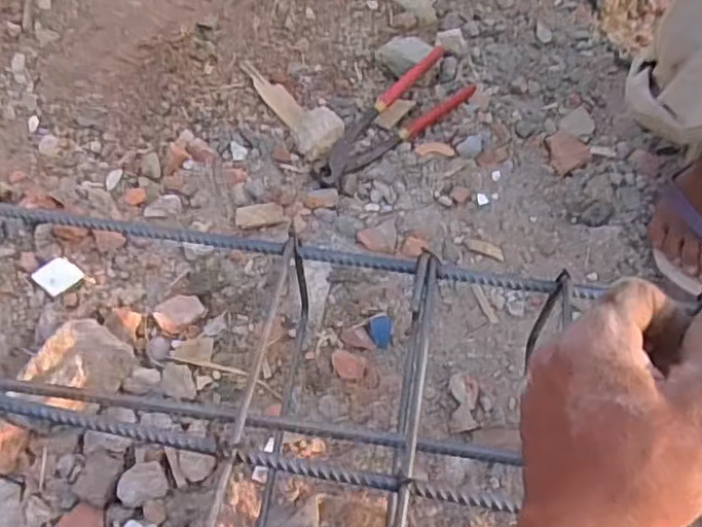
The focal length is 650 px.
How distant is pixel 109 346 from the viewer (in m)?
0.594

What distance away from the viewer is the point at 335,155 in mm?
720

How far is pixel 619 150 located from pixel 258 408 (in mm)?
498

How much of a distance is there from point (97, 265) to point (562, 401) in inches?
21.49

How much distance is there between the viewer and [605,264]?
2.228 feet

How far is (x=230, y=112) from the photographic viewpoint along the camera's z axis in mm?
760

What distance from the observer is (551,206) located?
2.350 ft

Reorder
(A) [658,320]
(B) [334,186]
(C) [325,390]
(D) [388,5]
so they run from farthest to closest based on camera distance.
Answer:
(D) [388,5]
(B) [334,186]
(C) [325,390]
(A) [658,320]

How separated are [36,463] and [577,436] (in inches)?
19.92

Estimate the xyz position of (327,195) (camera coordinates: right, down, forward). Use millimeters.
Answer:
(-25, -74, 710)

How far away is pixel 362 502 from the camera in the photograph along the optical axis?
56.5cm

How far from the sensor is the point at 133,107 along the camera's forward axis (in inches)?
30.31

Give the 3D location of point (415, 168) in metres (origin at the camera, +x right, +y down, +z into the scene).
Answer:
(0.073, -0.106, 0.728)

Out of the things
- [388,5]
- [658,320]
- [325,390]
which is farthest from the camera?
[388,5]

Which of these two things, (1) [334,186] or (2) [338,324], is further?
(1) [334,186]

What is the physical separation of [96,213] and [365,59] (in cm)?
35.8

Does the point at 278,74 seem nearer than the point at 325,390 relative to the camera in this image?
No

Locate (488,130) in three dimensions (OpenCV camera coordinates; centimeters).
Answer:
(16.1, -15.5, 75.3)

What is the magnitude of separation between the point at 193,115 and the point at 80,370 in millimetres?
322

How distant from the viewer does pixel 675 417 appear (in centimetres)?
23.0

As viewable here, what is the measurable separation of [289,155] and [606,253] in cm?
36.1

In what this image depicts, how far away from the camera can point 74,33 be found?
32.10 inches

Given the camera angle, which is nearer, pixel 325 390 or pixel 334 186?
pixel 325 390
